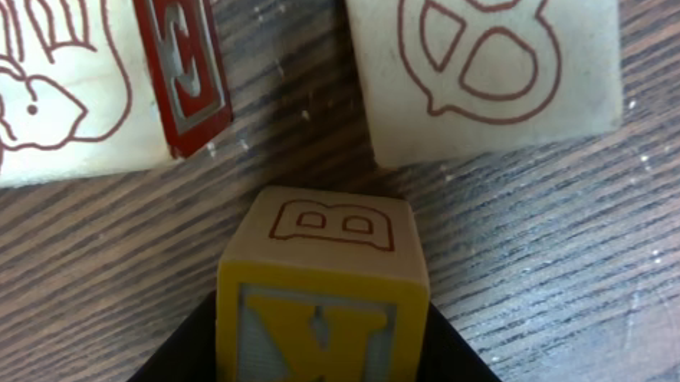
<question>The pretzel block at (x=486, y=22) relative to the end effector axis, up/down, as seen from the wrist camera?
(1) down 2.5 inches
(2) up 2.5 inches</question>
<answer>2</answer>
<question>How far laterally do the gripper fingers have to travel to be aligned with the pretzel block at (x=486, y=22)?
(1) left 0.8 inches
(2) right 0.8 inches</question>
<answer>2</answer>
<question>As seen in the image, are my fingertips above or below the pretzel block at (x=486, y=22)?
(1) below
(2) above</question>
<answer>1</answer>
